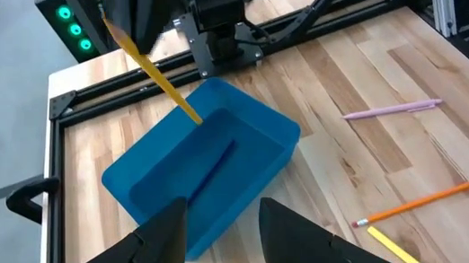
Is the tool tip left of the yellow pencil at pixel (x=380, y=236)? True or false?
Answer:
true
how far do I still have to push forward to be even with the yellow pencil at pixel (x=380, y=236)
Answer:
approximately 8.8 inches
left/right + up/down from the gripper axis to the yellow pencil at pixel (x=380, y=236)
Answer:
right by 8.7 inches, down by 6.5 inches
